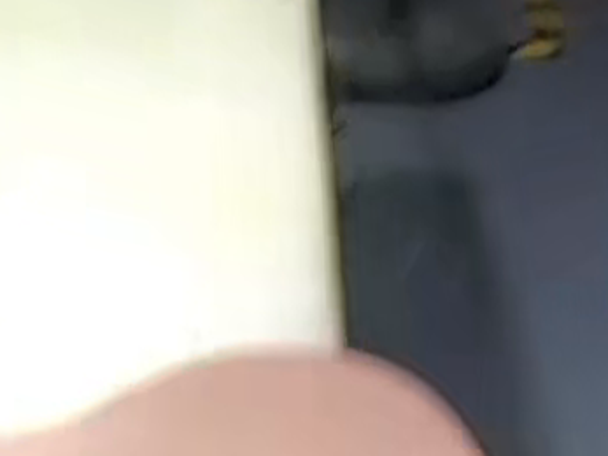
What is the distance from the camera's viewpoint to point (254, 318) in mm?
752

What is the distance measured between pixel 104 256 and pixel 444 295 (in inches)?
53.37

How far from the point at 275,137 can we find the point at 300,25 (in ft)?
0.440

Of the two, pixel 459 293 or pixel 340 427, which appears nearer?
pixel 340 427

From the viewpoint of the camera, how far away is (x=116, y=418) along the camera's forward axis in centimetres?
49.8

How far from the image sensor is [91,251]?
73.6 cm

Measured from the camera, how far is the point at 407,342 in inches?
79.76

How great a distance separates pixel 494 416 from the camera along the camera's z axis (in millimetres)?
2050

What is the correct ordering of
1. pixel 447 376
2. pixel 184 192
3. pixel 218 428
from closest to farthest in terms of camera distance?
pixel 218 428 < pixel 184 192 < pixel 447 376

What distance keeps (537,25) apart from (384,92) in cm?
34.2

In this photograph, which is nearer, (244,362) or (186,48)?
(244,362)

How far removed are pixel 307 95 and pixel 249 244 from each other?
12.6 cm

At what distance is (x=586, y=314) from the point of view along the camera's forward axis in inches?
81.21

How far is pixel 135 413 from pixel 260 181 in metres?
0.299

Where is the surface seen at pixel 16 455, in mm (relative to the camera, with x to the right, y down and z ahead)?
(-102, 80, 473)

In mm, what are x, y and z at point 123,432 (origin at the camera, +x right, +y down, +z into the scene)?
(-66, 75, 492)

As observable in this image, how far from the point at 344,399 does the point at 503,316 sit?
157.6cm

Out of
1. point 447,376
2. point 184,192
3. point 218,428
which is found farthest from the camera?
point 447,376

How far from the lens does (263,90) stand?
2.708 feet

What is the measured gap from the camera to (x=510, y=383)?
2.044 m

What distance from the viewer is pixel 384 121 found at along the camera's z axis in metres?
2.222

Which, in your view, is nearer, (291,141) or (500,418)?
(291,141)

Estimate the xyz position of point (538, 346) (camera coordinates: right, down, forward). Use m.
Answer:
(0.350, 0.177, 2.054)
